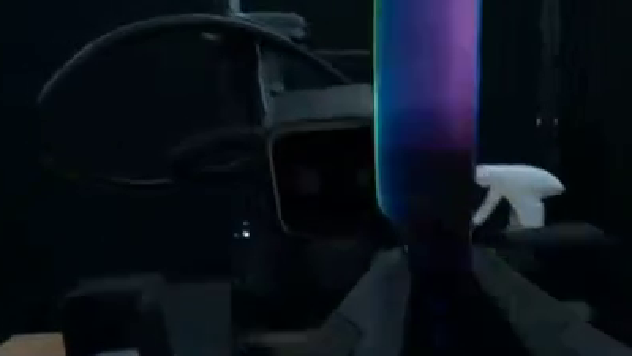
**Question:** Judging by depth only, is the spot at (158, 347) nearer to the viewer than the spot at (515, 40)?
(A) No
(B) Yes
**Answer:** (B)

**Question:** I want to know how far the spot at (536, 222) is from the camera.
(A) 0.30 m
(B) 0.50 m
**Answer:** (B)

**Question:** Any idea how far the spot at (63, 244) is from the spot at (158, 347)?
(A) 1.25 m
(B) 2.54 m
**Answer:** (A)

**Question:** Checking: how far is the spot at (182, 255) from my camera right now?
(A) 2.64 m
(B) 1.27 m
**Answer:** (B)

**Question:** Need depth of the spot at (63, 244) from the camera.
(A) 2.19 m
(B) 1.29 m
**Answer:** (B)

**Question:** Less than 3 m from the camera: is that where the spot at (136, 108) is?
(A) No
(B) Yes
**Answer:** (B)

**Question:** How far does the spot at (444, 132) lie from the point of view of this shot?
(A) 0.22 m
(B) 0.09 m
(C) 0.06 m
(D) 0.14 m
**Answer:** (B)

